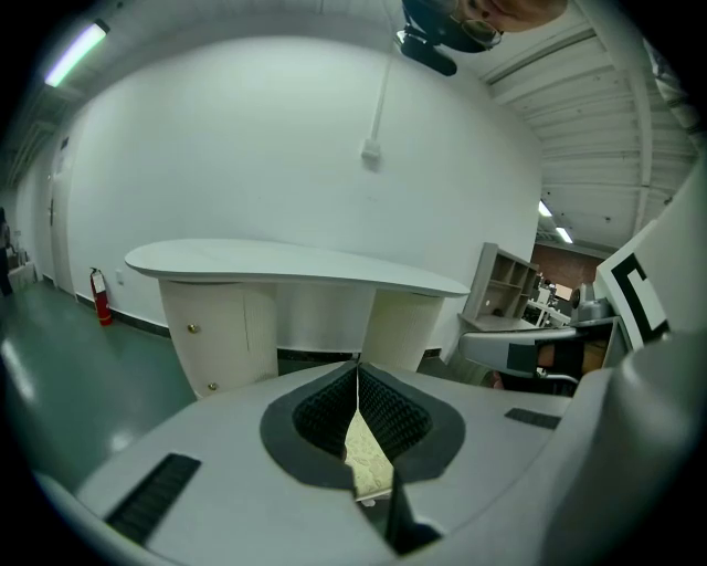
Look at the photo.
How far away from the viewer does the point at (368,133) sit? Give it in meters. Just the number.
0.710

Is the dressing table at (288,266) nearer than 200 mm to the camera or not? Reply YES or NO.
NO.

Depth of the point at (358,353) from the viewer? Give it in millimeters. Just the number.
1095

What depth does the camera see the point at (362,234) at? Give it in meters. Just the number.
0.869

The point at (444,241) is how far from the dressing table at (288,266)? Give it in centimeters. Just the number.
98.3

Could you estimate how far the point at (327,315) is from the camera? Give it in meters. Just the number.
0.963

